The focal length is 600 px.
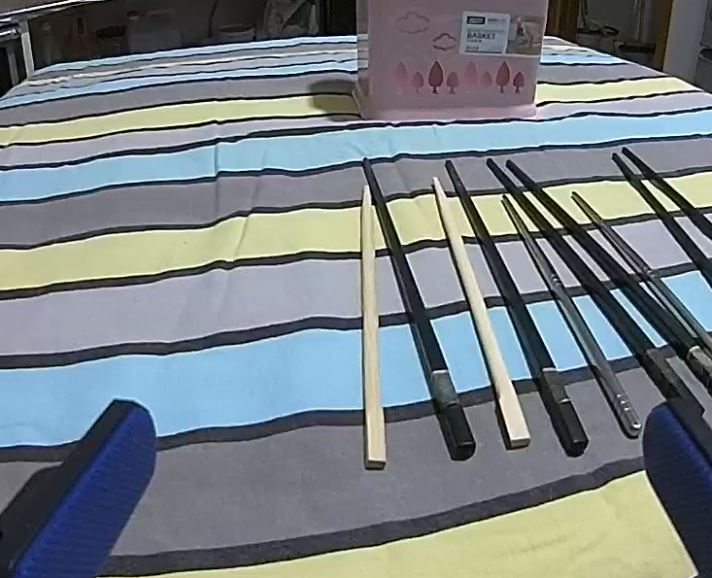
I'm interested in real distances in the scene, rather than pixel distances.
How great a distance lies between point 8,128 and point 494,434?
47.2 centimetres

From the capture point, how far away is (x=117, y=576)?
156mm

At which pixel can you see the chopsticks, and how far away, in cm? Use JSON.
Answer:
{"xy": [562, 303], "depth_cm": 26.4}

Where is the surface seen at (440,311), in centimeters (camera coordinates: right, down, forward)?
(3.7, 1.0, 26.0)

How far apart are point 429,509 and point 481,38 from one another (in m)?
0.362

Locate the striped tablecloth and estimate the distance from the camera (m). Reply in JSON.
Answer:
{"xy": [114, 247], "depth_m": 0.302}

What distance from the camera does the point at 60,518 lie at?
0.248 ft

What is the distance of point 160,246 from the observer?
303mm

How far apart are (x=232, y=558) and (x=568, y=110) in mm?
453

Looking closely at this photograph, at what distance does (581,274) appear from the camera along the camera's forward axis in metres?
0.281

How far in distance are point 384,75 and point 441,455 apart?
0.321 metres

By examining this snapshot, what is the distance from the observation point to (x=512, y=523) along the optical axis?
17.3 cm

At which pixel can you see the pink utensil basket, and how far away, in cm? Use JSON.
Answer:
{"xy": [449, 43], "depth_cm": 42.1}

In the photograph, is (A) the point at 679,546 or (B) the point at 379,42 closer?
(A) the point at 679,546

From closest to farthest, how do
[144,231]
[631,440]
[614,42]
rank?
[631,440], [144,231], [614,42]

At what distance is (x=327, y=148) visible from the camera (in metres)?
0.399

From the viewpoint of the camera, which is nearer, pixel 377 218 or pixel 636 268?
pixel 636 268

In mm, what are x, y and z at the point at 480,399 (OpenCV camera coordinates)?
(46, 42, 219)

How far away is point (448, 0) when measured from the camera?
402 millimetres

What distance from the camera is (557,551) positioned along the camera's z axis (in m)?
0.163
